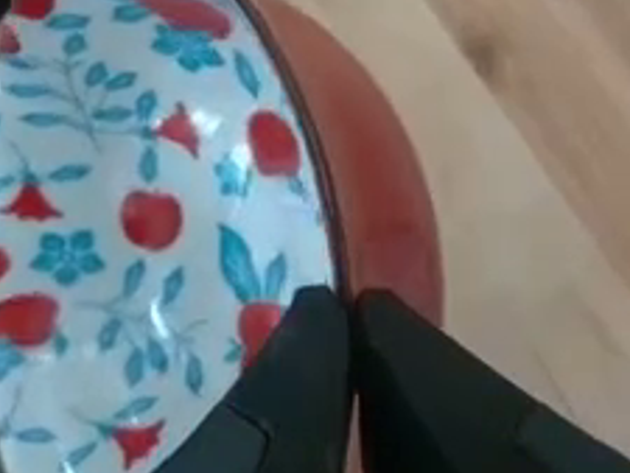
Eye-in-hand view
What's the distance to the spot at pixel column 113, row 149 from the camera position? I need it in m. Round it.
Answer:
Its depth is about 0.18 m.
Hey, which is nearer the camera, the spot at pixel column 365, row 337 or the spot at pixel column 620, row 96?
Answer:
The spot at pixel column 365, row 337 is closest.
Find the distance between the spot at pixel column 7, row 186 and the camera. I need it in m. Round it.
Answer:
0.18 m.
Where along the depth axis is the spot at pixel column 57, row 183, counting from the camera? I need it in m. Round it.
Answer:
Somewhere near 0.19 m.
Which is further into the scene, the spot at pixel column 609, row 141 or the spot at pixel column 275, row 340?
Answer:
That would be the spot at pixel column 609, row 141.
